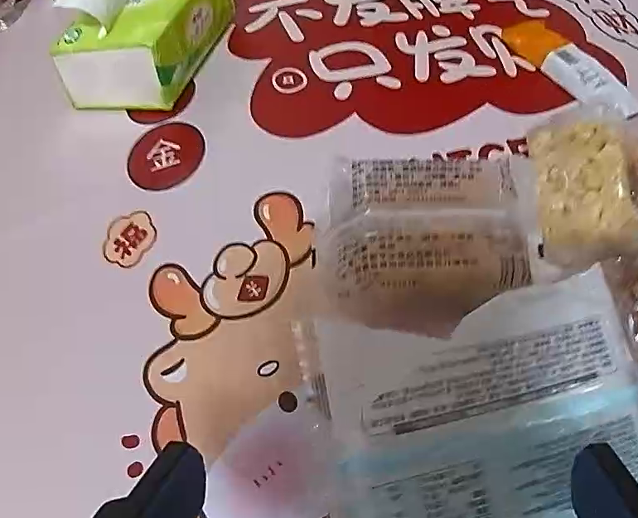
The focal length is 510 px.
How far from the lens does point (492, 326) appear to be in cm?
19.5

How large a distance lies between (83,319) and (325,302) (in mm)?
141

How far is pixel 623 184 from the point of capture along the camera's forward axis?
23.8 centimetres

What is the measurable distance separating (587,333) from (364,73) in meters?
0.262

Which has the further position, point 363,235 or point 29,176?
point 29,176

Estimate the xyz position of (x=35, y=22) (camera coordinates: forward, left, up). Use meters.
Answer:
(0.483, 0.336, 0.280)

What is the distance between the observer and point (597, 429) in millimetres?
172

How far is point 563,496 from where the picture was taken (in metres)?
0.165

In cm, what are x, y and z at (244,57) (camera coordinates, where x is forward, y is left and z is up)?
(39.1, 6.4, 16.4)

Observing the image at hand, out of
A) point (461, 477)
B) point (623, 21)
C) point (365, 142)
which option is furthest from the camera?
point (623, 21)

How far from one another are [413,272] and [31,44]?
487 mm

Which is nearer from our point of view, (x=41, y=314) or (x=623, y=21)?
(x=41, y=314)

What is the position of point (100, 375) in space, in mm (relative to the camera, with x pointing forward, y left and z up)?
(252, 119, -59)

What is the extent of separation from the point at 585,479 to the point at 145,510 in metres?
0.093

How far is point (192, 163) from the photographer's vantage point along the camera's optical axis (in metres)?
0.328

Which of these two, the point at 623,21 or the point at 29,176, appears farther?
the point at 623,21

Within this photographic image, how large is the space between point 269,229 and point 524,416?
0.577 feet

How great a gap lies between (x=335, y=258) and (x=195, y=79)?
0.719 feet

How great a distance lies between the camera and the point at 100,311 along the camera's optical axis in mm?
273

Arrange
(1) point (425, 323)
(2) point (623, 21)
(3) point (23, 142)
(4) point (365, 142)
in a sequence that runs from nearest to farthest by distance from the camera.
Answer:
(1) point (425, 323) < (4) point (365, 142) < (3) point (23, 142) < (2) point (623, 21)

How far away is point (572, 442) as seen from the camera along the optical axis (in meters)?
0.172

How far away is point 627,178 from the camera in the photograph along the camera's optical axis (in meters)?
0.242

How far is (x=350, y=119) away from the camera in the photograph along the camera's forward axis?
13.46 inches
